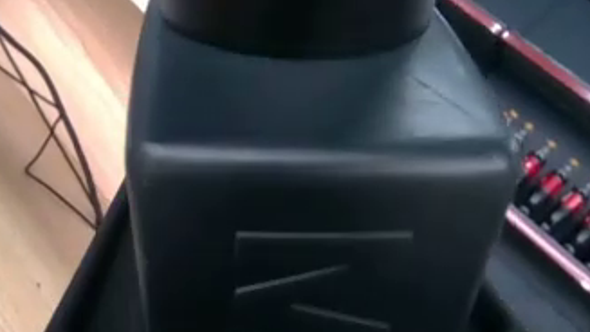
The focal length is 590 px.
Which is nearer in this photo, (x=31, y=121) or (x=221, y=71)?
(x=221, y=71)

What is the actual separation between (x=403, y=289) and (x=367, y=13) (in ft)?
0.094

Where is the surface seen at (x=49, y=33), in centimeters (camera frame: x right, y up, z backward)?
(-25.3, 13.7, -59.4)

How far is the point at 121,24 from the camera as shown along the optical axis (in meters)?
0.569

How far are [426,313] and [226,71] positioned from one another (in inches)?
1.31

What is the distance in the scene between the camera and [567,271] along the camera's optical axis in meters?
1.896

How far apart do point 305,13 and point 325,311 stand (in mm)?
31

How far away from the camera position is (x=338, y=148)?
0.178 ft

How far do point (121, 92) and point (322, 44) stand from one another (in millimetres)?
527

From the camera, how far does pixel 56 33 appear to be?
1.937 ft

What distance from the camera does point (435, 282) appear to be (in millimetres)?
62

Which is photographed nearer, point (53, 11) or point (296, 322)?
point (296, 322)

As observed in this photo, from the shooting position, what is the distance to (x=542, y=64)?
1.987m

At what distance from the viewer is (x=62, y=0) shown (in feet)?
1.952

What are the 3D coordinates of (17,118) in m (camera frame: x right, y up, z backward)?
(-0.259, 0.045, -0.531)

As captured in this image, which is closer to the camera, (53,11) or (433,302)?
(433,302)

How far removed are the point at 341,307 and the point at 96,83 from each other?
0.551m

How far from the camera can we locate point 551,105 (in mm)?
2082

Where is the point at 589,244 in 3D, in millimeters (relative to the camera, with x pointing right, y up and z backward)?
(892, -243, -1912)

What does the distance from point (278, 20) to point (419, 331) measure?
37 mm

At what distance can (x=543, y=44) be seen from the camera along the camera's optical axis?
2.143 metres
